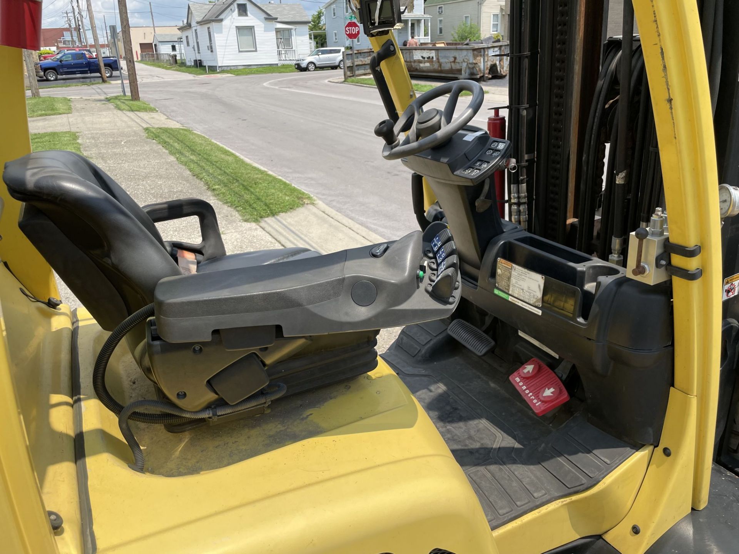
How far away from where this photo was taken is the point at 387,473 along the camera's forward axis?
129 cm

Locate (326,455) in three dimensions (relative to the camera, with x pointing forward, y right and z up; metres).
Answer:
(1.35, -0.10, -0.42)

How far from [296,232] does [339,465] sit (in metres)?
4.89

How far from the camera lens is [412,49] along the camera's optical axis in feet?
67.2

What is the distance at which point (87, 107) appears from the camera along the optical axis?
18141 mm

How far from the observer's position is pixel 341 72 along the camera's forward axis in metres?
31.7

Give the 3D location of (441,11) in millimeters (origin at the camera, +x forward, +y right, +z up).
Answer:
(42281, 5298, 19614)

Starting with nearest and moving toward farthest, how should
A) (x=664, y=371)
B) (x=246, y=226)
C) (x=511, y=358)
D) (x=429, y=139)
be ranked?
(x=664, y=371) < (x=429, y=139) < (x=511, y=358) < (x=246, y=226)

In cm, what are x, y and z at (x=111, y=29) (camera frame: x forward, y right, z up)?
(1517, -684, 657)

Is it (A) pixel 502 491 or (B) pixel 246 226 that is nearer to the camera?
(A) pixel 502 491

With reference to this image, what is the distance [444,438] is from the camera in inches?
81.6

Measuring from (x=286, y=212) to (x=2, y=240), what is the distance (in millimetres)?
5065

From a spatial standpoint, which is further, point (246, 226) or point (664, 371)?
point (246, 226)

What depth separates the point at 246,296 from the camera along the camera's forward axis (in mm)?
1305

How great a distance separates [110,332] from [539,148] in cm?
181

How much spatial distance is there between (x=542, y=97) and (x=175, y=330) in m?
1.77

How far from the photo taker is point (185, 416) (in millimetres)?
1420

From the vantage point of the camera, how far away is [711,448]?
1.70 metres

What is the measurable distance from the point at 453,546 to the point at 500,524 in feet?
1.43

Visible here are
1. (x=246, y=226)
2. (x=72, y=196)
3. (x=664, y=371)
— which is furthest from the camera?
(x=246, y=226)

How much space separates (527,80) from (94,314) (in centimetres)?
181

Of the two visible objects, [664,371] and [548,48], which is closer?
[664,371]

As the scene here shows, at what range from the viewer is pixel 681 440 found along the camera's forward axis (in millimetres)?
1645
